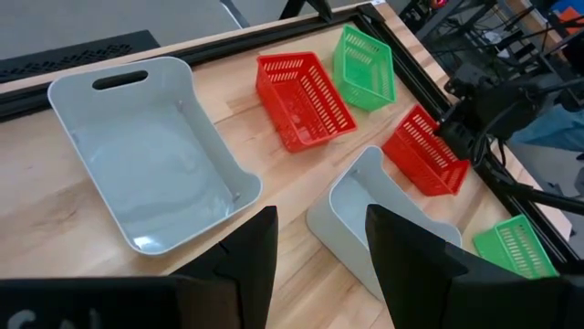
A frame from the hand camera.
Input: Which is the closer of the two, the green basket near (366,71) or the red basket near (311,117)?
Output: the red basket
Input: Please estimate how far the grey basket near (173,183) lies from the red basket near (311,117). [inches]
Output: 9.7 in
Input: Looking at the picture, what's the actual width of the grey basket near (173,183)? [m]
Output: 0.142 m
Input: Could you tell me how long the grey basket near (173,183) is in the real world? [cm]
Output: 20.3 cm
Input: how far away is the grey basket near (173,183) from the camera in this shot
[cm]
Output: 35.6 cm
